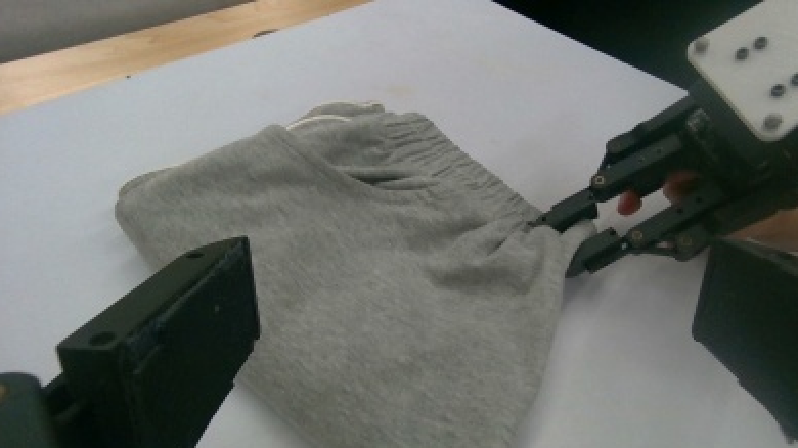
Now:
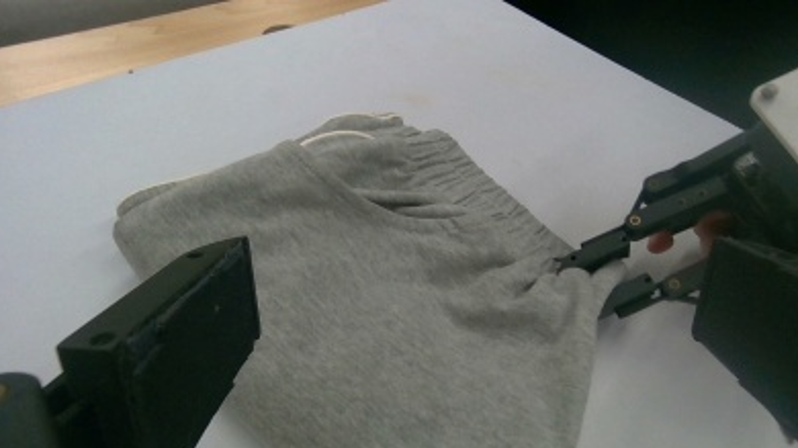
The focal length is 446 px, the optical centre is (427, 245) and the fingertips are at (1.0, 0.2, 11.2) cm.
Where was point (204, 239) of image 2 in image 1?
[197, 216]
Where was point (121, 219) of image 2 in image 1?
[121, 200]
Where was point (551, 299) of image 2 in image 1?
[521, 254]
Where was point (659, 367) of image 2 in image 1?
[628, 314]
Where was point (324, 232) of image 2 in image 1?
[309, 206]
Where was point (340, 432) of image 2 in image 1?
[325, 375]
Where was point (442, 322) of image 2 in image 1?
[422, 283]
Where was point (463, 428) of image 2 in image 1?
[439, 370]
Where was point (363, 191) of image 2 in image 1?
[343, 167]
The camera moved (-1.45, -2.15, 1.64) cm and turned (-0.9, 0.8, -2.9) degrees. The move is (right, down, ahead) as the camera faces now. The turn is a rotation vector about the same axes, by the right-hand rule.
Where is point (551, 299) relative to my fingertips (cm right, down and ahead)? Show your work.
Same point in image 1: (521, 254)
Lens distortion: small
Without the rotation = (521, 254) rotated by (0.9, -0.8, 2.9) degrees = (514, 252)
Parallax in y = 252 − 299 = -47 px
Pixels from centre = 252 − 245 = 7 px
Depth = (focal length × move down − pixels from centre × move ahead) / parallax = (446 × (-2.15) − 7 × 1.64) / (-47) = (-958.9 − 11.48) / (-47) = -970.38 / (-47) = 20.6 cm
Right of the camera = (x − centre x) × depth / focal length = (551 − 427) × 20.6 / 446 = 5.7 cm
Down from the camera = (y − centre y) × depth / focal length = (299 − 245) × 20.6 / 446 = 2.5 cm
From the fingertips = (right, down, depth) − fingertips = (5.7, 2.5, 20.6) − (1.0, 0.2, 11.2) = (4.7, 2.3, 9.4) cm
Between the fingers? no
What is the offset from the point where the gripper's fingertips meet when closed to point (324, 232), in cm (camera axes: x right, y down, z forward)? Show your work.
Same point in image 1: (309, 206)
Lens distortion: small
Without the rotation = (309, 206) rotated by (0.9, -0.8, 2.9) degrees = (304, 193)
Parallax in y = 193 − 232 = -39 px
Pixels from centre = 193 − 245 = -52 px
Depth = (focal length × move down − pixels from centre × move ahead) / parallax = (446 × (-2.15) − (-52) × 1.64) / (-39) = (-958.9 − (-85.28)) / (-39) = -873.62 / (-39) = 22.4 cm
Right of the camera = (x − centre x) × depth / focal length = (324 − 427) × 22.4 / 446 = -5.2 cm
Down from the camera = (y − centre y) × depth / focal length = (232 − 245) × 22.4 / 446 = -0.7 cm
From the fingertips = (right, down, depth) − fingertips = (-5.2, -0.7, 22.4) − (1.0, 0.2, 11.2) = (-6.2, -0.9, 11.2) cm
Between the fingers? no
